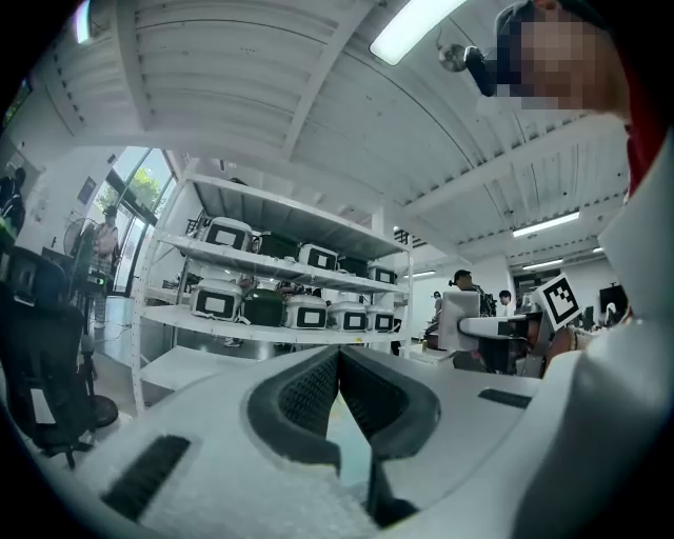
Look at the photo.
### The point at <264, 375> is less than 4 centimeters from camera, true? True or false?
False

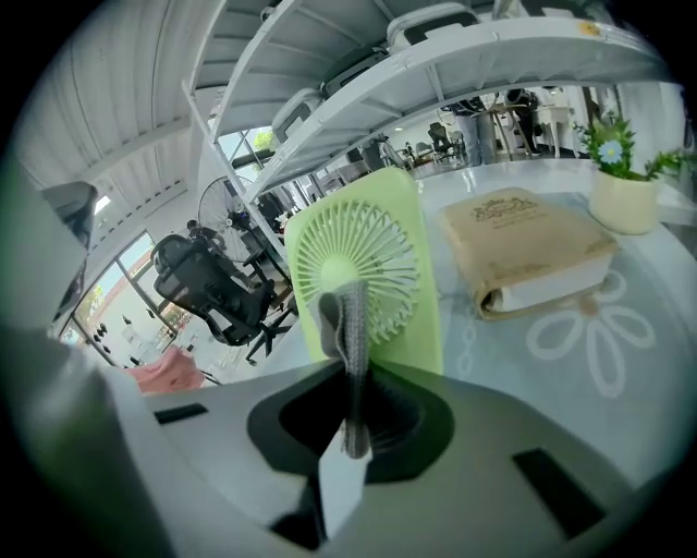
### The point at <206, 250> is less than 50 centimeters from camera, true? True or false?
False

